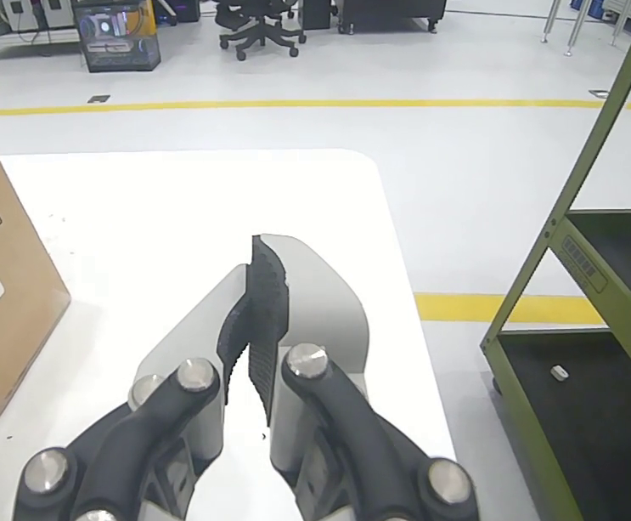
[INFO] viewer distance to the green metal cart (metres): 1.158
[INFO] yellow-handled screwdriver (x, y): Not in view.
[INFO] the spot at pixel (548, 450) range from camera (metres): 0.740
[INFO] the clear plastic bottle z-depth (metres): Clear plastic bottle not visible.
